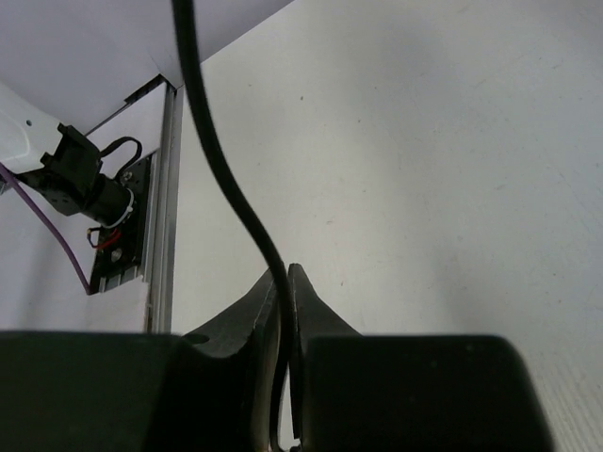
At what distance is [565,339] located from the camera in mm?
230

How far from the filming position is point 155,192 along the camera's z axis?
55.4 centimetres

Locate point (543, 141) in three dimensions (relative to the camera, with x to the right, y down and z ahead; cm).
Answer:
(19.5, -7.3, 29.5)

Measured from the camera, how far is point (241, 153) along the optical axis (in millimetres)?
484

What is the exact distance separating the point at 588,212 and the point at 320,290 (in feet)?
0.806

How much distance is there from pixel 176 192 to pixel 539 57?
46.1 cm

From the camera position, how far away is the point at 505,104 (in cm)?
32.8

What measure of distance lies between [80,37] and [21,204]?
1.284 ft

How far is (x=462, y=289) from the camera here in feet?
0.900

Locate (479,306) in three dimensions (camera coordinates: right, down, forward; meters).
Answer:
(0.127, 0.054, 0.263)

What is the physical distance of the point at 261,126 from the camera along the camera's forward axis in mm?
491

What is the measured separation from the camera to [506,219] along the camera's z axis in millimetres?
281

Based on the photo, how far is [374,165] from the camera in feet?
1.208

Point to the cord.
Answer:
(213, 144)

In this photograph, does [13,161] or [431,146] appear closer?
[431,146]

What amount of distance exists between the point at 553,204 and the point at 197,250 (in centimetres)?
35.6

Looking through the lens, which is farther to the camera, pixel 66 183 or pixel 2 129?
pixel 66 183

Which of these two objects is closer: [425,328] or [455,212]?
[425,328]
